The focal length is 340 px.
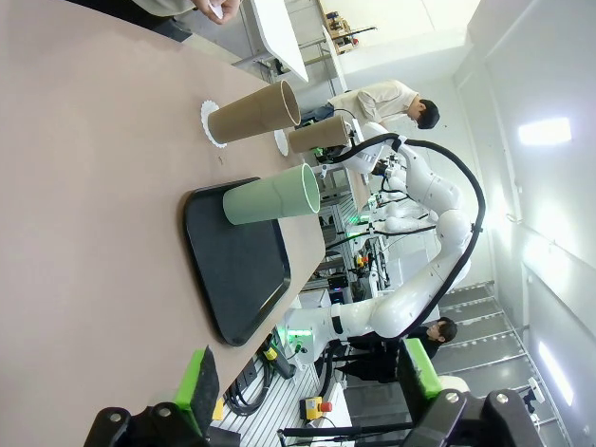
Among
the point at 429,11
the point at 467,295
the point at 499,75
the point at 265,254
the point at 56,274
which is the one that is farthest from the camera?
the point at 467,295

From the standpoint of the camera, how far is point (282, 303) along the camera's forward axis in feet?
2.488

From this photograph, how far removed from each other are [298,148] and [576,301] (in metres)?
3.086

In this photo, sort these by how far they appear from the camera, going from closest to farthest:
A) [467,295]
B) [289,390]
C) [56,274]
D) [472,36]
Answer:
[56,274]
[289,390]
[472,36]
[467,295]

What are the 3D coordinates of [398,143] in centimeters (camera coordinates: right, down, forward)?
(32.9, -26.2, 108.4)

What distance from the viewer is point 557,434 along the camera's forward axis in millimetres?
2120

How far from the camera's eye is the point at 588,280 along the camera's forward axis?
2.178 metres

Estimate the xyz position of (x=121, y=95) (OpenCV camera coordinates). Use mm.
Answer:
(-237, -172, 399)

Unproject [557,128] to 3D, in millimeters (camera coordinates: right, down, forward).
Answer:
(2260, -827, 2313)

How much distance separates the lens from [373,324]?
974 mm

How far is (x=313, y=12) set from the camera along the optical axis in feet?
12.222

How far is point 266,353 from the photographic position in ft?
2.893

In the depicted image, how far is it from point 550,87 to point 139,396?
133.24 inches

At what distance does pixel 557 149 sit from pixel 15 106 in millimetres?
3474

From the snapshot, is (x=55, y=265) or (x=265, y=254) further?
(x=265, y=254)

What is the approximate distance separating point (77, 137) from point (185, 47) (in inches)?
13.67

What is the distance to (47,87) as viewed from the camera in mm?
283

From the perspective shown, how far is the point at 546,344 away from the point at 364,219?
2749 millimetres

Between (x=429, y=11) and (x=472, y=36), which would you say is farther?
(x=429, y=11)

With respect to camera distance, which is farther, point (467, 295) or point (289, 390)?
point (467, 295)

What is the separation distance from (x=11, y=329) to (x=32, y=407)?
0.072 metres

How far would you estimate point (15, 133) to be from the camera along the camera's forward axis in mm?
243

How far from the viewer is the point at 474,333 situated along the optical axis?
4.223m
